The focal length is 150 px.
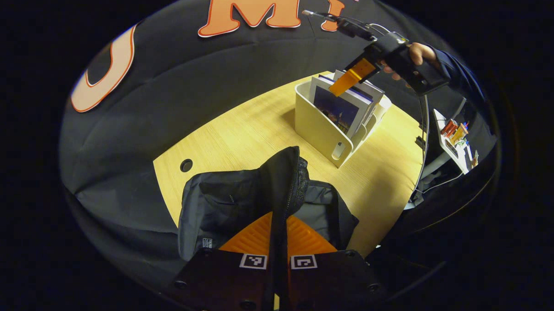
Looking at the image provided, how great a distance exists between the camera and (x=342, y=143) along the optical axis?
373 millimetres

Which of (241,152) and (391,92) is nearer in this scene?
(241,152)

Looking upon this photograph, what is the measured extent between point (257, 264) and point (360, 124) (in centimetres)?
40.1

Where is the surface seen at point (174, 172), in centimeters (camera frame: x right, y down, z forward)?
(-41.7, 7.5, 48.8)

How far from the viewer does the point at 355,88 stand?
13.97 inches

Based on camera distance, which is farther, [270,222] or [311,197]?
[311,197]

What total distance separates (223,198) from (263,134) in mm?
308

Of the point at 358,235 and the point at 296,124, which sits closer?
the point at 358,235

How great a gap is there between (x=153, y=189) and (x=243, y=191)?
0.627m

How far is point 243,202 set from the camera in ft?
1.155

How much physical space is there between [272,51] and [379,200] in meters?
0.744

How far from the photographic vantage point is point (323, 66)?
0.715 metres

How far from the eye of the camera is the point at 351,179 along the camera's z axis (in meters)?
0.441

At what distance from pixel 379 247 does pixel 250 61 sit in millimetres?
867

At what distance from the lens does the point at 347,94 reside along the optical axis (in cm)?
28.6

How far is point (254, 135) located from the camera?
1.811ft

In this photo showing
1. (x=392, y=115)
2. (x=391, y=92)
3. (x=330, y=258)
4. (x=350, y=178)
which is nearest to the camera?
(x=330, y=258)

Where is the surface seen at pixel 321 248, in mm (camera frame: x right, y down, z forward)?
(29, 70, 75)

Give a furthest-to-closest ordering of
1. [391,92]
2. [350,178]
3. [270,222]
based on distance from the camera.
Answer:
[391,92] > [350,178] > [270,222]

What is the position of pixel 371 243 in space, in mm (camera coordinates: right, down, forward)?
(304, 317, 313)

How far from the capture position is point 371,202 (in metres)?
0.390

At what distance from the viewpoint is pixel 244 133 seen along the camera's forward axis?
56.1 cm

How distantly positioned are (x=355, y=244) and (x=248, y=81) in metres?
0.779
